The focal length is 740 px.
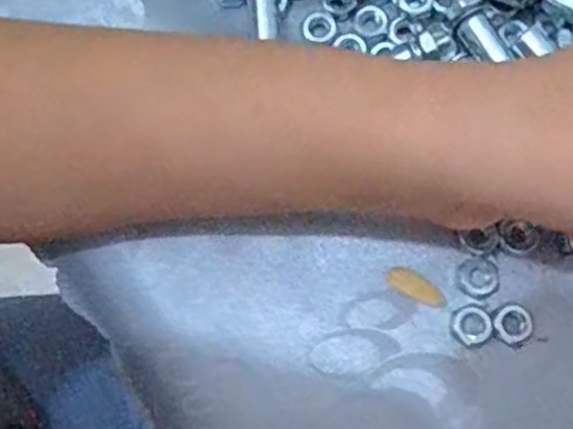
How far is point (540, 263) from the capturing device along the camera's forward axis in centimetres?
25.9

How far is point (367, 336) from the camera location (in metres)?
0.254

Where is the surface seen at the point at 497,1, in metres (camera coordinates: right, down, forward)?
(0.076, -0.078, 0.264)

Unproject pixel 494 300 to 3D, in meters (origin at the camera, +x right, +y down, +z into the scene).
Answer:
(0.072, 0.029, 0.256)

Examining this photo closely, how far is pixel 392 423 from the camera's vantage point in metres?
0.247

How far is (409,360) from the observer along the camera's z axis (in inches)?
9.89

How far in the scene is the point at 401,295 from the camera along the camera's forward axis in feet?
0.841

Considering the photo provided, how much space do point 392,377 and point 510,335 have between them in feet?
0.141

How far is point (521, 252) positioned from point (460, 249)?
0.021 meters

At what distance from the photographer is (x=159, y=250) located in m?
0.260

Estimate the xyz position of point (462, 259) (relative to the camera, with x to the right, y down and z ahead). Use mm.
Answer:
(62, 16, 258)

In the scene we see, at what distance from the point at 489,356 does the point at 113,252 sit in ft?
0.444

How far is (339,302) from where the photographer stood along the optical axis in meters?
0.256

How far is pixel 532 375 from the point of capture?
0.820ft

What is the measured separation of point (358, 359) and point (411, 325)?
22 millimetres

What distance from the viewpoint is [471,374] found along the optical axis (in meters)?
0.250
